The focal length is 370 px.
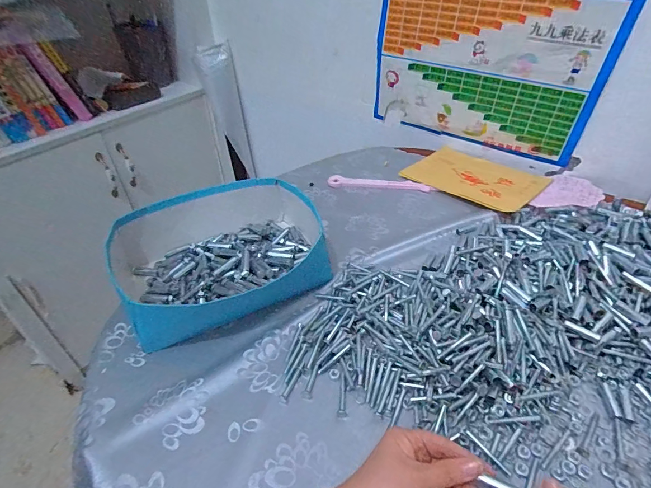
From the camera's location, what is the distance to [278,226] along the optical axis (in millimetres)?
683

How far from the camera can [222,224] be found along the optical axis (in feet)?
2.276

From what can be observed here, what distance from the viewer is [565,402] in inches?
16.56

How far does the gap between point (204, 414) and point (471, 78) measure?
2.627ft

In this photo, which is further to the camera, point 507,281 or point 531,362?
point 507,281

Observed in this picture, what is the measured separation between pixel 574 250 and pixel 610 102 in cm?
37.9

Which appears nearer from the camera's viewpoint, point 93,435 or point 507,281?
point 93,435

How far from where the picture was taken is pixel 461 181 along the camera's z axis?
31.07 inches

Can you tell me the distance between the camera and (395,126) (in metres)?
0.975

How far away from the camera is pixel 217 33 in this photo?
3.873ft

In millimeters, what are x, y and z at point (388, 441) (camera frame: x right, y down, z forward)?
(56, 175, 328)

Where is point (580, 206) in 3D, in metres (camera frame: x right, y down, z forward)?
(0.465, -0.069, 0.675)

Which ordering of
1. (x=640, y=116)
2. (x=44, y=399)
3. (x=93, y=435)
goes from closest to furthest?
(x=93, y=435) → (x=640, y=116) → (x=44, y=399)

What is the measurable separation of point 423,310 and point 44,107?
3.544 ft

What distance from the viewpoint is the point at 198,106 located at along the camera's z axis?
125.4 cm

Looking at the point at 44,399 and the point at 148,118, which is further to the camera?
the point at 44,399

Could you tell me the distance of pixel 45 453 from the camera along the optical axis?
104.8cm

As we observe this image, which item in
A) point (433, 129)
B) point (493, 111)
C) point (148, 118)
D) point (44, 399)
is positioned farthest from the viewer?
point (44, 399)

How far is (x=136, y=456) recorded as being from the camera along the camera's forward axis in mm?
391

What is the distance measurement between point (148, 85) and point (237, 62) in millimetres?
337

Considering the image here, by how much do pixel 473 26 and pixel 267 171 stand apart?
2.814ft

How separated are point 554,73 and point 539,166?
20.6 cm

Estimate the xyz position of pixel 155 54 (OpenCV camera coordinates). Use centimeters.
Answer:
(-58.1, -64.8, 126.4)
